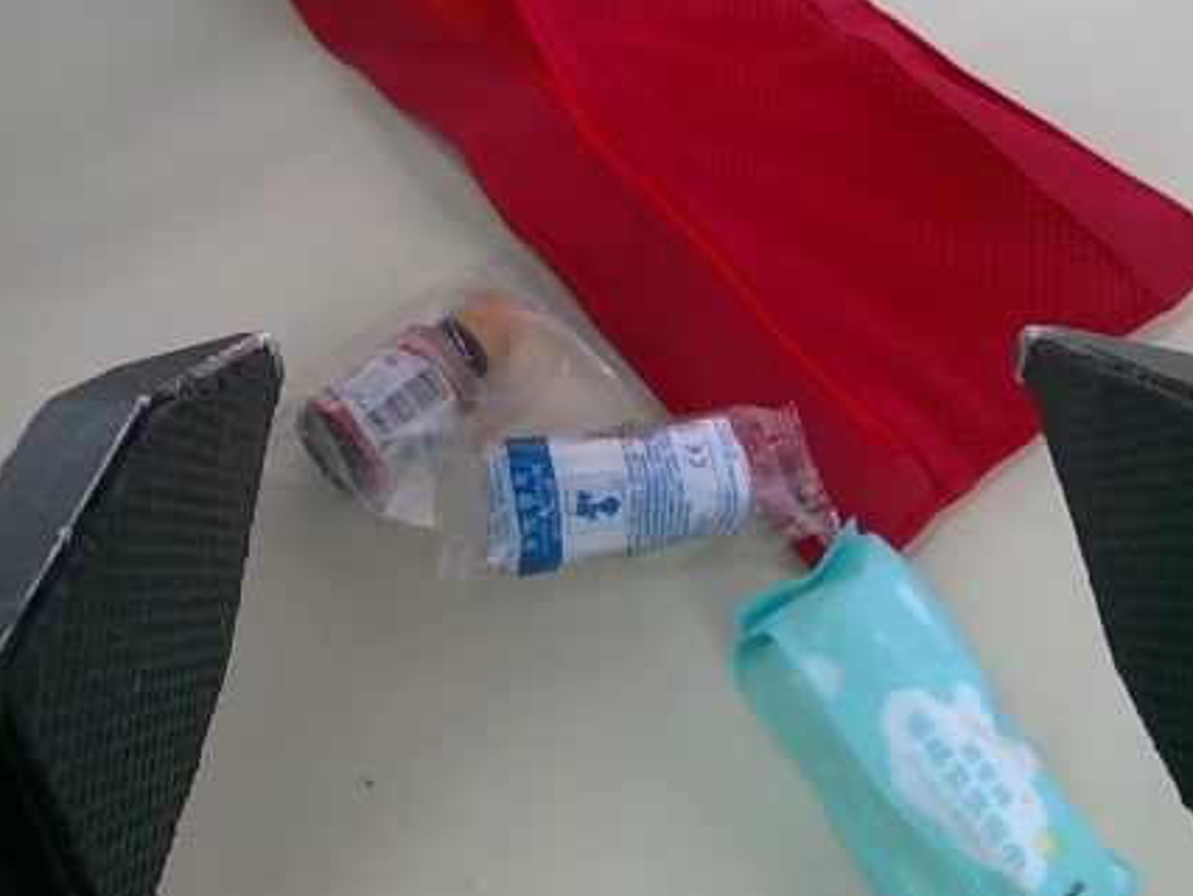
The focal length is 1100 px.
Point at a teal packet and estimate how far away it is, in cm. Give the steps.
Location: (852, 662)
Opposite edges: (844, 837), (1005, 720)
Size in pixels = sqrt((1005 - 844)^2 + (837 - 720)^2) = 199 px
Physical size: about 4.3 cm
Distance from the camera = focal length * physical size / size in pixels = 1100 * 4.3 / 199 = 23.8 cm
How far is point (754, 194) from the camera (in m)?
0.335
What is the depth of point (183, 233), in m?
0.315
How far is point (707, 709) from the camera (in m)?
0.253
